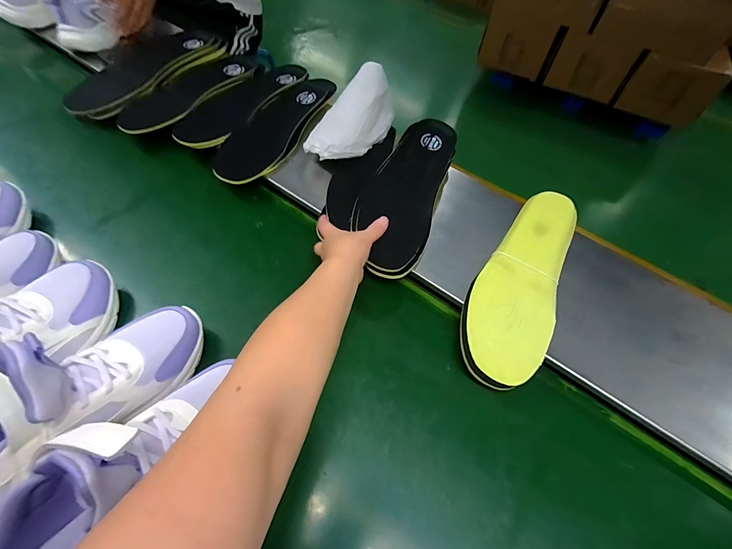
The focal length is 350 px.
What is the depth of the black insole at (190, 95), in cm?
67.0
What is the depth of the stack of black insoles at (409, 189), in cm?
52.3
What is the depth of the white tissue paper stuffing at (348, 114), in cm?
58.3
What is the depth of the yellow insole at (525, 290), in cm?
46.5
